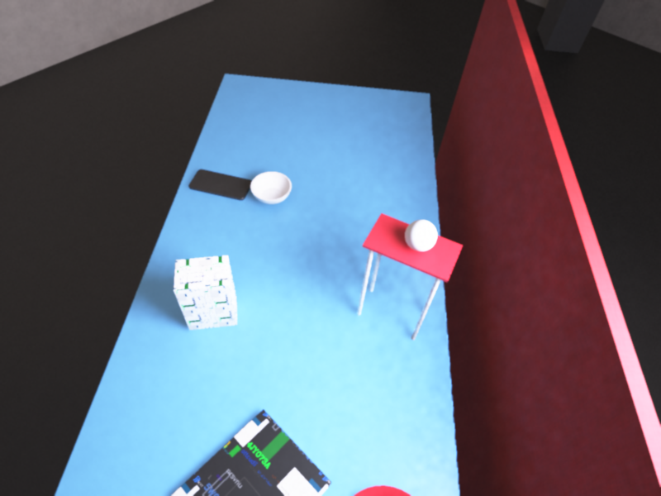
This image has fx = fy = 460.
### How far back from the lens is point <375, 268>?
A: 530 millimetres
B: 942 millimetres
B

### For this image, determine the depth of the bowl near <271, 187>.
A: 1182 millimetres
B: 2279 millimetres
A

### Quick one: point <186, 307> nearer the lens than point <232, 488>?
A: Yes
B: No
B

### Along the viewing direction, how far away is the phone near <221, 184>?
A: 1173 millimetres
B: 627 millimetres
A

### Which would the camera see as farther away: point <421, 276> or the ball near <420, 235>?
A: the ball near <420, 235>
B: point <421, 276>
B

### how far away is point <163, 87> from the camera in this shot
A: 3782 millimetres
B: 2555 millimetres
B

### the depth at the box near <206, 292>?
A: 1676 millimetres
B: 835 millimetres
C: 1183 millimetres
B

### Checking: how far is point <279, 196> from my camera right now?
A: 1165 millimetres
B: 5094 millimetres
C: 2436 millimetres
A

